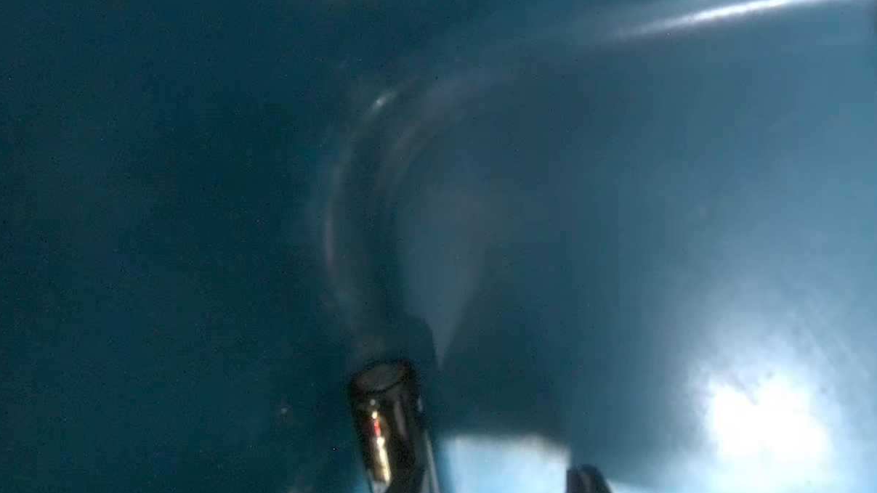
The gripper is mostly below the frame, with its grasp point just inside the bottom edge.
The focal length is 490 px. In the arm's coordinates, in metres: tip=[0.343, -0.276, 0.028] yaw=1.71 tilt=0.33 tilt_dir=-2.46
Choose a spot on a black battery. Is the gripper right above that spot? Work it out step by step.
Black battery: at (385, 420)
Going straight down, the gripper lands at: (514, 465)
Error right in the picture ≈ -0.022 m
Error up in the picture ≈ 0.015 m
Picture right, in the arm's axes = (cos(yaw), sin(yaw)) = (cos(1.71), sin(1.71)) = (-0.139, 0.990)
Picture up, in the arm's axes = (-sin(yaw), cos(yaw)) = (-0.990, -0.139)
Move = error right · picture right + error up · picture up = -0.022 · (-0.139, 0.990) + 0.015 · (-0.990, -0.139) = (-0.012, -0.024) m
New position = tip + move = (0.343, -0.276) + (-0.012, -0.024) = (0.331, -0.300) m
Distance to move = √((-0.012)² + (-0.024)²) = 0.027 m
Lined up (within 0.02 m)? 0.027 ≥ 0.02, so no
